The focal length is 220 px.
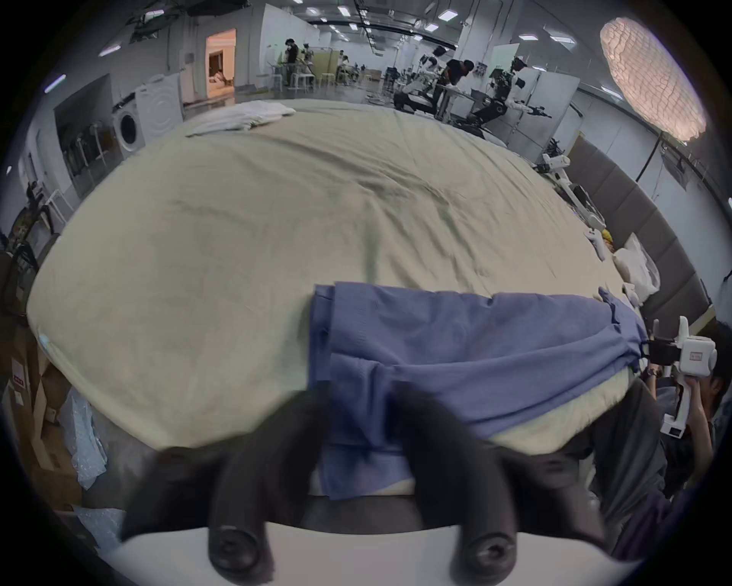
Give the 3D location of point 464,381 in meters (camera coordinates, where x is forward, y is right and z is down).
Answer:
(0.141, 0.072, 0.065)

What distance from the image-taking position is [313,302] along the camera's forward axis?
0.16m

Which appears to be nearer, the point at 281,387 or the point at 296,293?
the point at 281,387

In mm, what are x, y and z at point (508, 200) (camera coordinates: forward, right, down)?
(358, 292, -193)

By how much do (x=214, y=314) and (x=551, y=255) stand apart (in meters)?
0.48

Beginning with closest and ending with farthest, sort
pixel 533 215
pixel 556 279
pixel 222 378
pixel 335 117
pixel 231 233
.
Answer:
pixel 222 378 → pixel 231 233 → pixel 556 279 → pixel 533 215 → pixel 335 117

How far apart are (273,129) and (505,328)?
562mm

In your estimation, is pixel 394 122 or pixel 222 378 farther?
pixel 394 122

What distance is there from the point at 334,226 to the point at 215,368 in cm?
16.8

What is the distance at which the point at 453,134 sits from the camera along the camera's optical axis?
2.053 ft

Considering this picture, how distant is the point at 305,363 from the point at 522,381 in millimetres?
180

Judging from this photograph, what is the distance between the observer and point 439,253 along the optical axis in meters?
0.22

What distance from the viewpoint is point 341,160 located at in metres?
0.30

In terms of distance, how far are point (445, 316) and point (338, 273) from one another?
95 millimetres

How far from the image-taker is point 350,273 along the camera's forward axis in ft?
0.60

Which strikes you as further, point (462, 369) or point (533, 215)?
point (533, 215)

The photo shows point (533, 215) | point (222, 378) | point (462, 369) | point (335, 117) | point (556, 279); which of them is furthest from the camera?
point (335, 117)

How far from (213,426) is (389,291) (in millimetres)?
163

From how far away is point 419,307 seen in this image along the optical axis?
16.7 cm

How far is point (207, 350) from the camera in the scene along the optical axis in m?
0.13

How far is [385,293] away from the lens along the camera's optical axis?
0.548 ft

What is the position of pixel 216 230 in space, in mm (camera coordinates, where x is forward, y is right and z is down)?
(184, -157, -66)

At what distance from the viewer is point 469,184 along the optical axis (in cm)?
34.8
